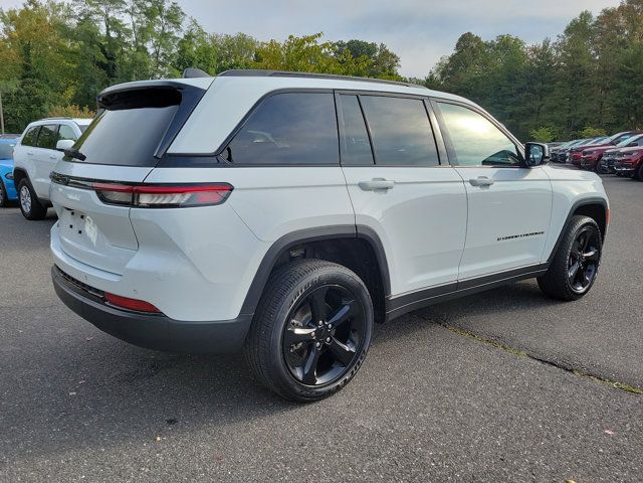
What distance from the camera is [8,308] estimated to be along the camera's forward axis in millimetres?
4590

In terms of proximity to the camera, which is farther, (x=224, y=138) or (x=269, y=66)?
(x=269, y=66)

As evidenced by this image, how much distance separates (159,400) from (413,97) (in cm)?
252

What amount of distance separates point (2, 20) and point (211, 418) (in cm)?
6720

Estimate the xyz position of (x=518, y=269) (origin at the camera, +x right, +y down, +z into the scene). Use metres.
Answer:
(1.58, 0.22, 4.23)

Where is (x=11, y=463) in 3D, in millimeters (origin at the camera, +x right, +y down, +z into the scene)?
(-1404, 1003, 2385)

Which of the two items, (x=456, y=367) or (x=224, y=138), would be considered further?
(x=456, y=367)

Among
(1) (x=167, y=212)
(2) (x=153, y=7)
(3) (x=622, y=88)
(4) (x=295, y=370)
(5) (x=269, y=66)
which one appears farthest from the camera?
(2) (x=153, y=7)

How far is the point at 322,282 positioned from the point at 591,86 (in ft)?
169

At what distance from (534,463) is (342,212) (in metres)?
1.54

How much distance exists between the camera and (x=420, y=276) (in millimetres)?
3449

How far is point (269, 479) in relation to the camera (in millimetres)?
2295

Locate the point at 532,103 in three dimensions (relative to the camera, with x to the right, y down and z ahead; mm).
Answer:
(20786, -13577, 51750)

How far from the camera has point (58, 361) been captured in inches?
137

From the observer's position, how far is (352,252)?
3232 millimetres

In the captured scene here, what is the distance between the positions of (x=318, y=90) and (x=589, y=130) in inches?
1879

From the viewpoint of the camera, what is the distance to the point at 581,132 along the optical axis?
1823 inches

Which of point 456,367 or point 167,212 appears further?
point 456,367

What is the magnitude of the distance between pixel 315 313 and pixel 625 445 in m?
1.66

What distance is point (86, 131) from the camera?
3402mm

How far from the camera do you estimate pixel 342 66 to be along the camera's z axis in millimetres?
27328

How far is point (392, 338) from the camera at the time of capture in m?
3.94

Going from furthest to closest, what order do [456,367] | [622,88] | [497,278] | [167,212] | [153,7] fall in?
[153,7]
[622,88]
[497,278]
[456,367]
[167,212]
